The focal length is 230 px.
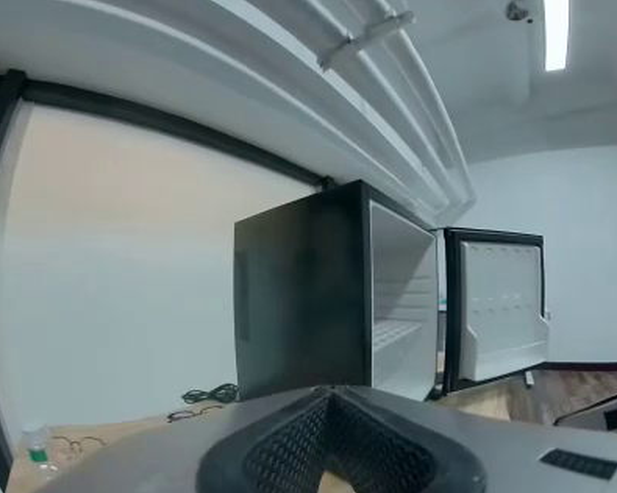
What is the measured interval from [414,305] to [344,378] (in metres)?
0.395

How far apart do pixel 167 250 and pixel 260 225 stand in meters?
0.603

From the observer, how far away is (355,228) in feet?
1.036

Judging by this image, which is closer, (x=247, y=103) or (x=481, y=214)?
(x=247, y=103)

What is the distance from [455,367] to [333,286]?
48.6 cm

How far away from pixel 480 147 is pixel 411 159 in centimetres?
154.9

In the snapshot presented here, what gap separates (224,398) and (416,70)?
145.5 cm

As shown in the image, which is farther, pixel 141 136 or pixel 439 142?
pixel 439 142

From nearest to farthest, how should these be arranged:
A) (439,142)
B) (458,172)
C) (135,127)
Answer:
1. (135,127)
2. (439,142)
3. (458,172)

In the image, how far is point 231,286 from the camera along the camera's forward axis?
3.398ft

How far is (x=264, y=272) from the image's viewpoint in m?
0.444

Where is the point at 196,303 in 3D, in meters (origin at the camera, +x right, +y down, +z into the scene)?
(-0.465, 0.227, 0.910)

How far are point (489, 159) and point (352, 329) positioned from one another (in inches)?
125.39

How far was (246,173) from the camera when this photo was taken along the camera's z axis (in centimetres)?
117.9

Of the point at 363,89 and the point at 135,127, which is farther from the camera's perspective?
the point at 363,89

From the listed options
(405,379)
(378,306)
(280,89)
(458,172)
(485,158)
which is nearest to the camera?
(405,379)

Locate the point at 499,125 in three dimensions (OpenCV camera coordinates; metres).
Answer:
(2.276, -1.553, 2.248)

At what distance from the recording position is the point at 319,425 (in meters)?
0.086

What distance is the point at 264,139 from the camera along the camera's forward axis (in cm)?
114.1

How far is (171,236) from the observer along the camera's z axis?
881 mm

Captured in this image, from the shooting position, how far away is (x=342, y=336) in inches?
12.14

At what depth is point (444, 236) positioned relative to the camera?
1.907ft

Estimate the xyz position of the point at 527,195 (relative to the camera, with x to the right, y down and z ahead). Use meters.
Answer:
(2.436, -0.643, 2.045)
